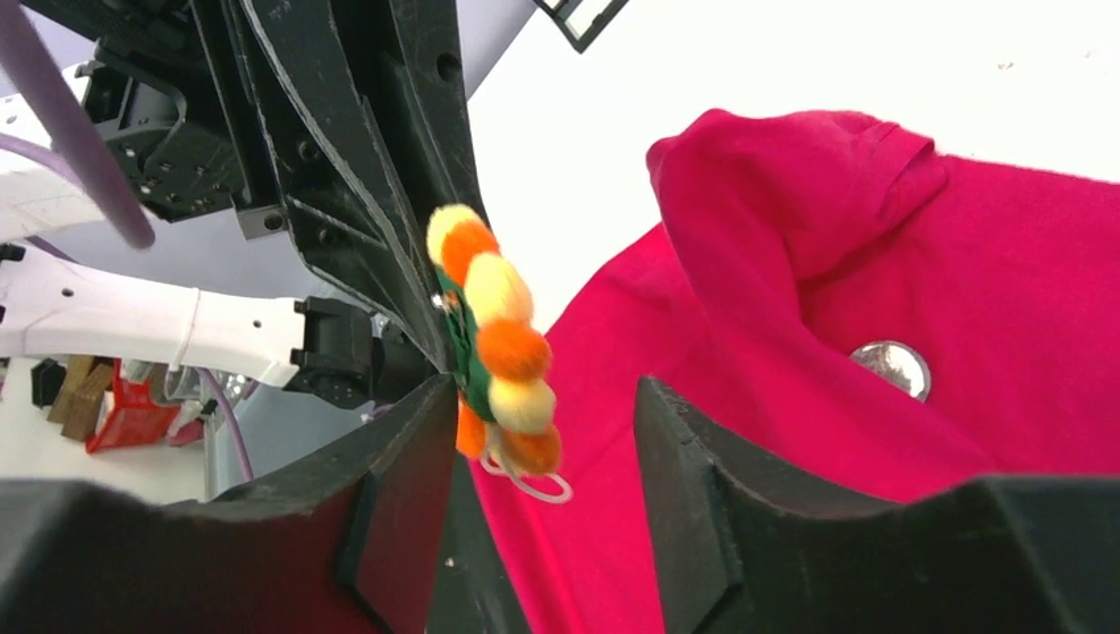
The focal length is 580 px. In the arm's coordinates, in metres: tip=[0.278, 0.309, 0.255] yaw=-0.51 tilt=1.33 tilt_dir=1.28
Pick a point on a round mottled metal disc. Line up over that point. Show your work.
Round mottled metal disc: pixel (888, 357)
Where the gripper would land: (836, 468)
Error right in the picture: about 0.038 m
Error up in the picture: about 0.055 m
Picture right, in the arm's axes = (cos(yaw), sin(yaw)) = (cos(-0.51), sin(-0.51)) = (0.873, -0.488)
Picture up, in the arm's axes = (-sin(yaw), cos(yaw)) = (0.488, 0.873)
Move = error right * picture right + error up * picture up = 0.038 * (0.873, -0.488) + 0.055 * (0.488, 0.873) = (0.060, 0.029) m
Goal = tip + move = (0.278, 0.309) + (0.060, 0.029) = (0.338, 0.338) m
Distance to move = sqrt(0.060^2 + 0.029^2) = 0.067 m
Lined up to begin with (within 0.02 m)? 0.067 >= 0.02, so no
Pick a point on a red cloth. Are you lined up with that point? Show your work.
Red cloth: pixel (841, 241)
Where the gripper would land: (836, 468)
Error right in the picture: about 0.034 m
Error up in the picture: about 0.115 m
Picture right, in the arm's axes = (cos(yaw), sin(yaw)) = (cos(-0.51), sin(-0.51)) = (0.873, -0.488)
Picture up, in the arm's axes = (-sin(yaw), cos(yaw)) = (0.488, 0.873)
Move = error right * picture right + error up * picture up = 0.034 * (0.873, -0.488) + 0.115 * (0.488, 0.873) = (0.086, 0.084) m
Goal = tip + move = (0.278, 0.309) + (0.086, 0.084) = (0.364, 0.393) m
Distance to move = sqrt(0.086^2 + 0.084^2) = 0.120 m
Lined up (within 0.02 m)? 0.120 >= 0.02, so no
